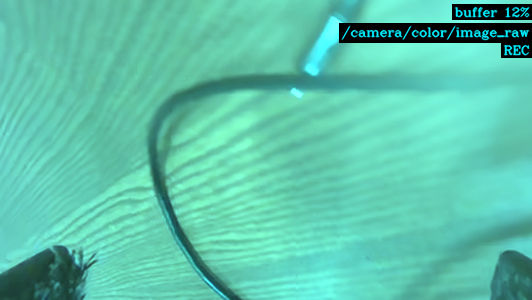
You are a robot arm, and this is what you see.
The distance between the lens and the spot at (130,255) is 286 mm.
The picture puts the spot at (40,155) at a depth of 300 mm.
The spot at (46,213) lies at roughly 341 mm from the camera.
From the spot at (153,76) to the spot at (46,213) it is 211 mm.
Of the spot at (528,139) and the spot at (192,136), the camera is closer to the spot at (528,139).
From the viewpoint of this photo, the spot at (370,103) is 132 mm away.
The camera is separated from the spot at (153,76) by 190 mm.
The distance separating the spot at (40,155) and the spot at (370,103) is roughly 254 mm.
